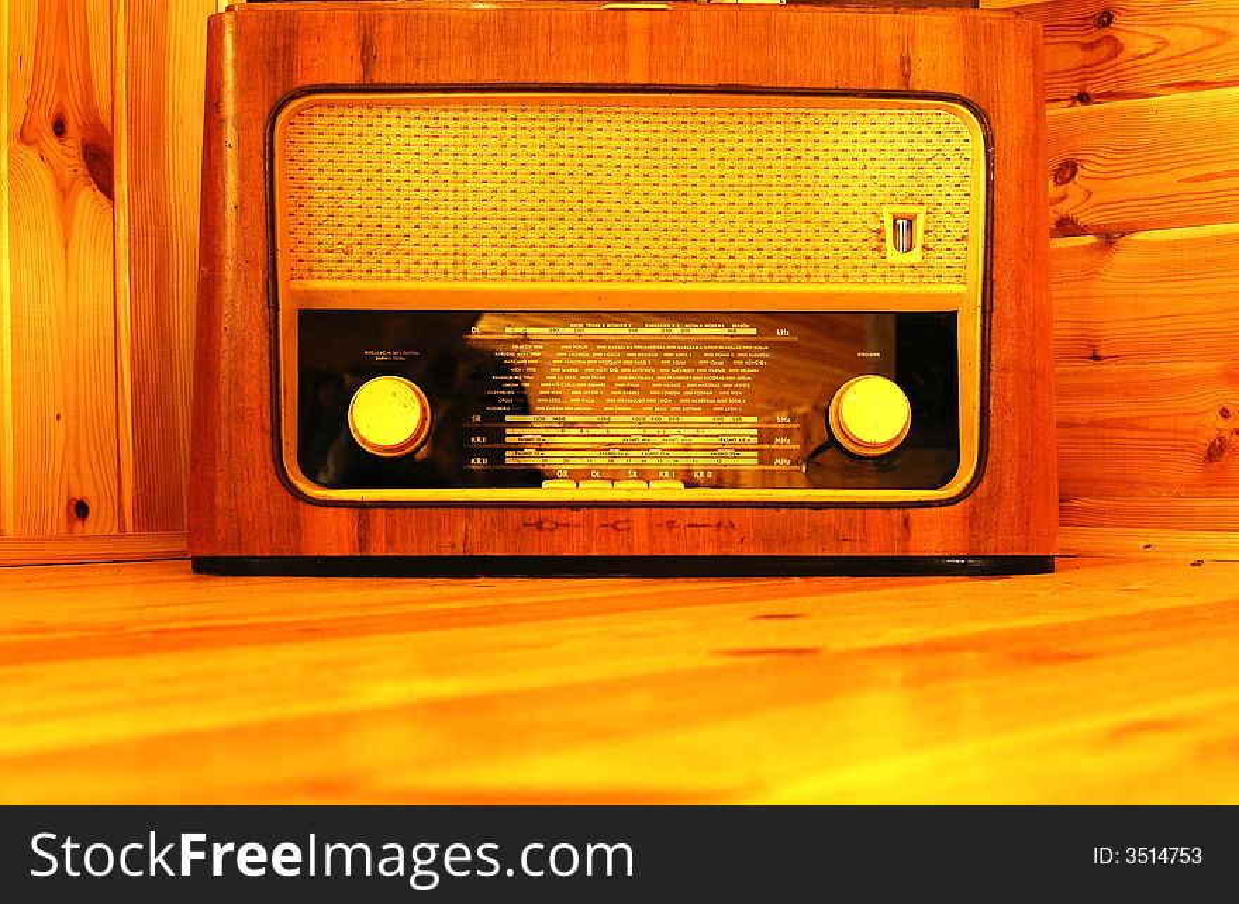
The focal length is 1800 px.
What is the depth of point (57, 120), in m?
1.253
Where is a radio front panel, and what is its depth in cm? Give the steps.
Pixel: (631, 299)
Endpoints: (276, 293), (980, 304)
Size in the image = √((980 − 276)² + (304 − 293)²) = 704 px
Physical size ≈ 44.2 cm
Depth = focal length × physical size ÷ size in the image = 1800 × 44.2 ÷ 704 = 113.0 cm
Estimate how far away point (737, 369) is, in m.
1.129
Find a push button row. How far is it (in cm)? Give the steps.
Pixel: (611, 485)
Endpoints: (542, 485), (683, 485)
Size in the image = 683 − 542 = 141 px
Physical size ≈ 8.7 cm
Depth = focal length × physical size ÷ size in the image = 1800 × 8.7 ÷ 141 = 111.1 cm
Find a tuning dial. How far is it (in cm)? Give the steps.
Pixel: (389, 417)
Endpoints: (352, 400), (428, 432)
Size in the image = √((428 − 352)² + (432 − 400)²) = 82 px
Physical size ≈ 5.1 cm
Depth = focal length × physical size ÷ size in the image = 1800 × 5.1 ÷ 82 = 112.0 cm
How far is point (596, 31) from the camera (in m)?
1.129
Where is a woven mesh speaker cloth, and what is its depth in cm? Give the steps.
Pixel: (620, 192)
Endpoints: (282, 186), (975, 197)
Size in the image = √((975 − 282)² + (197 − 186)²) = 693 px
Physical size ≈ 43.6 cm
Depth = focal length × physical size ÷ size in the image = 1800 × 43.6 ÷ 693 = 113.2 cm
